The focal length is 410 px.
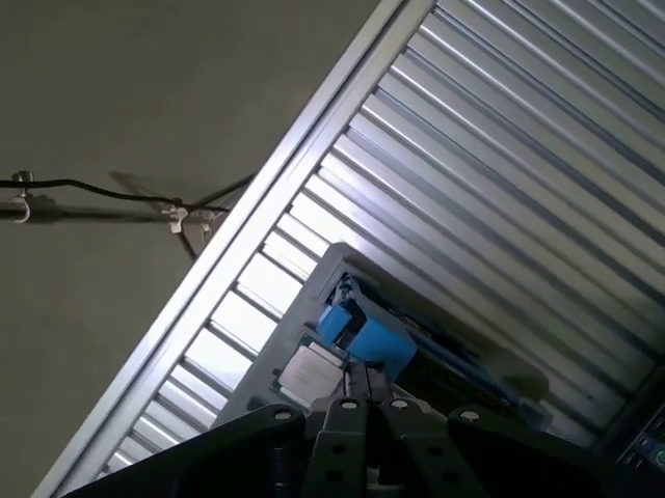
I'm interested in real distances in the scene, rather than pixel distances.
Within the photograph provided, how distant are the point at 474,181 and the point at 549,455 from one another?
279 mm

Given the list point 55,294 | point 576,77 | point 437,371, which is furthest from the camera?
point 55,294

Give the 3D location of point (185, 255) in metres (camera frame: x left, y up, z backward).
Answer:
(0.399, -0.002, -1.121)

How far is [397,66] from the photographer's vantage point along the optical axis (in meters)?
0.333

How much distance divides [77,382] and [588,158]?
1.320 m

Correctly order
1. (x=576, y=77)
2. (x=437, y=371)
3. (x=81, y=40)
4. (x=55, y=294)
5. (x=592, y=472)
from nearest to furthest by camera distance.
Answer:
(x=592, y=472)
(x=437, y=371)
(x=576, y=77)
(x=81, y=40)
(x=55, y=294)

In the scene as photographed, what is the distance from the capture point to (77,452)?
0.350 m

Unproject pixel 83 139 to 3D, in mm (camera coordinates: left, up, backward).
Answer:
(660, 307, -1084)

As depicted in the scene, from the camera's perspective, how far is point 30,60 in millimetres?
1069

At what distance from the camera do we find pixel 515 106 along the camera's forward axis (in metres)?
0.330

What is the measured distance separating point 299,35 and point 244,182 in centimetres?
40.5

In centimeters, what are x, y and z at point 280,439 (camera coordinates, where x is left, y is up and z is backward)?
(1.3, -4.5, -9.9)

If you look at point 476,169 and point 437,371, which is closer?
point 437,371

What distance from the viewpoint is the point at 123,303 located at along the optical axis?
44.79 inches

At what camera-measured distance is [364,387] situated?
14.3 cm

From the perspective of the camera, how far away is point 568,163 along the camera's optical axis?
330 millimetres

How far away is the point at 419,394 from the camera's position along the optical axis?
18.8 cm

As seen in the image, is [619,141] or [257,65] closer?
[619,141]

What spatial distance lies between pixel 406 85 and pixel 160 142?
0.920 meters

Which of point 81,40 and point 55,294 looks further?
point 55,294

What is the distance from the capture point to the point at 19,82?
1074mm

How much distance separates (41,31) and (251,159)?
2.120 ft

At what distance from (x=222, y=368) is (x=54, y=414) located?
1.135 m
